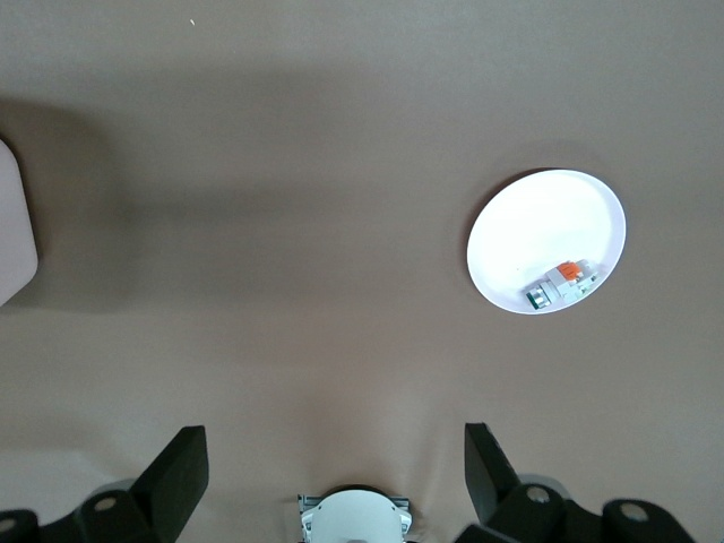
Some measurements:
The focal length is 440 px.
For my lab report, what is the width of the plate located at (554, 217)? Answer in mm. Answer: ~187 mm
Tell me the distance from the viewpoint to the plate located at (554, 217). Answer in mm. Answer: ~514 mm
